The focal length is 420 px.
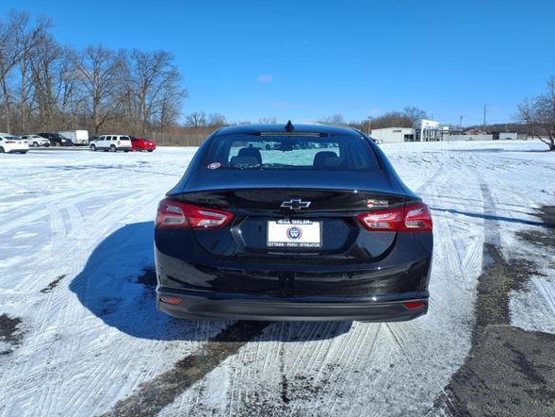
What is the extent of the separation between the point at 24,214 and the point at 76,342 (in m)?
5.45

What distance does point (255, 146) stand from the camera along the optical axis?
334cm

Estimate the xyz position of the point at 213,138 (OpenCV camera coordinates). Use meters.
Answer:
(-0.53, -0.58, 3.49)

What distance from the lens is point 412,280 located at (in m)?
2.48

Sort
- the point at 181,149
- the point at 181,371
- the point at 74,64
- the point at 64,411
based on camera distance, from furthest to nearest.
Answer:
the point at 74,64 > the point at 181,149 > the point at 181,371 > the point at 64,411

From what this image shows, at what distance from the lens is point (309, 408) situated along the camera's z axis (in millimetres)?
2326

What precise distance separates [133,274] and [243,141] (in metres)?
1.93

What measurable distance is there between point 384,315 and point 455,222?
517 cm

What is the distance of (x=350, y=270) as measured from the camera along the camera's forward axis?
237cm

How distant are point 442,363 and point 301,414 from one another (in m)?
1.08

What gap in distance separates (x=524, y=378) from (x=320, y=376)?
1249mm

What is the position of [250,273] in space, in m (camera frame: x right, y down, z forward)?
(-0.15, 0.37, 2.38)

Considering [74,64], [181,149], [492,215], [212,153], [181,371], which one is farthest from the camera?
[74,64]

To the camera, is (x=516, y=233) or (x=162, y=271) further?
(x=516, y=233)

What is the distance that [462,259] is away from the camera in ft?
16.5

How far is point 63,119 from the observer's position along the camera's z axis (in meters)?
73.6

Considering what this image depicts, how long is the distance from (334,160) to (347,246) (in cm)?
100

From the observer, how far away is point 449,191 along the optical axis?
11036 mm

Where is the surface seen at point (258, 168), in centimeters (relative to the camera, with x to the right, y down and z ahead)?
(-13, -28, 291)

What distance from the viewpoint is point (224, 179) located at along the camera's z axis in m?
2.66

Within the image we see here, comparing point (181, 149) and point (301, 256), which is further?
point (181, 149)

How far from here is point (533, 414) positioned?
7.44 feet

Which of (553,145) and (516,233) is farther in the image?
(553,145)
